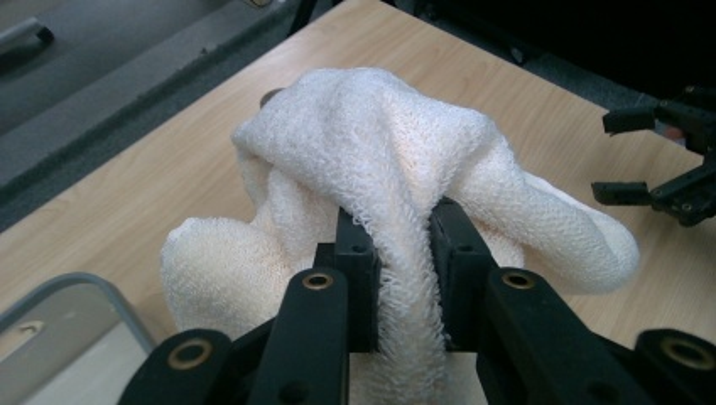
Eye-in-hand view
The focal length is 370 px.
> Give the range difference of point (x=215, y=85) relative to point (x=667, y=304).
102.0 cm
> Guess how far point (x=201, y=113) is from the lens.
44.9 cm
> Find the depth of point (x=245, y=287).
9.7 cm
